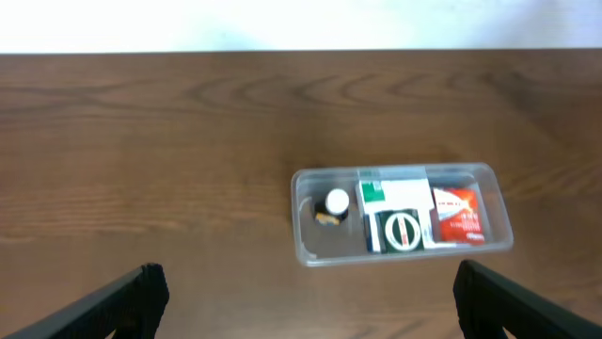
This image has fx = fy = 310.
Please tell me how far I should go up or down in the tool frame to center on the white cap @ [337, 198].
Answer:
Go 14.5 centimetres down.
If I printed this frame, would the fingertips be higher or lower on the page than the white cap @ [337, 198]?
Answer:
In the frame, the fingertips appear lower than the white cap @ [337, 198].
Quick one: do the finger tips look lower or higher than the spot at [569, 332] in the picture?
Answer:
The finger tips are higher in the picture.
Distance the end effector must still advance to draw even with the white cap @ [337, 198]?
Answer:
I'd say 28.6 centimetres.
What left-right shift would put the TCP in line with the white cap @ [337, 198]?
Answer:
4.6 centimetres to the right.
